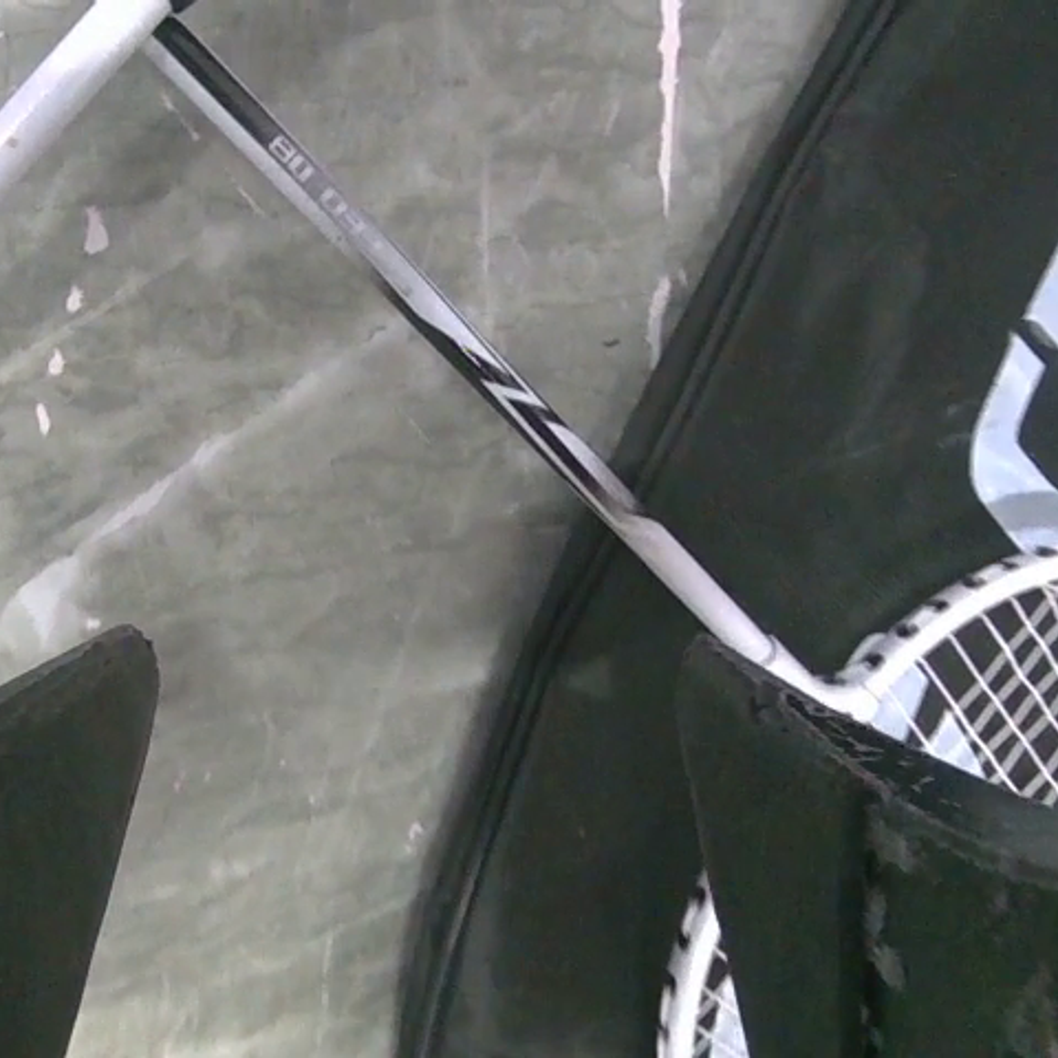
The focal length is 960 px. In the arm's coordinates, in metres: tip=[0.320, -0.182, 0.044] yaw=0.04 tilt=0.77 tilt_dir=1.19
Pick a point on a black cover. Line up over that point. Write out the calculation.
Black cover: pixel (988, 137)
Going straight down, the gripper lands at: (362, 600)
Gap right in the picture ≈ 0.128 m
Gap up in the picture ≈ 0.089 m
Picture right, in the arm's axes = (cos(yaw), sin(yaw)) = (cos(0.04), sin(0.04)) = (0.999, 0.040)
Picture up, in the arm's axes = (-sin(yaw), cos(yaw)) = (-0.040, 0.999)
Move = gap right · picture right + gap up · picture up = 0.128 · (0.999, 0.040) + 0.089 · (-0.040, 0.999) = (0.124, 0.094) m
Goal = tip + move = (0.320, -0.182) + (0.124, 0.094) = (0.444, -0.088) m
Length of the move = √(0.124² + 0.094²) = 0.156 m
Lined up already (within 0.02 m)? 0.156 ≥ 0.02, so no
